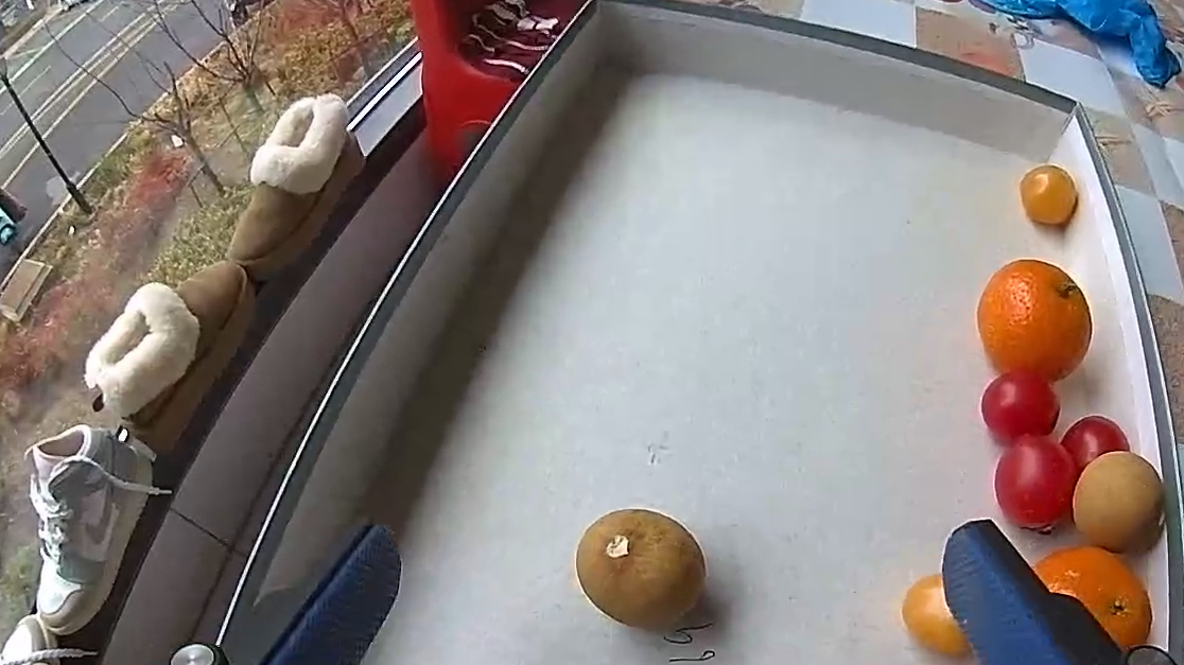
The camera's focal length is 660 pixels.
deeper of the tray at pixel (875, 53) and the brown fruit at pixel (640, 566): the tray
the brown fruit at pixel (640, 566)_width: 0.028 meters
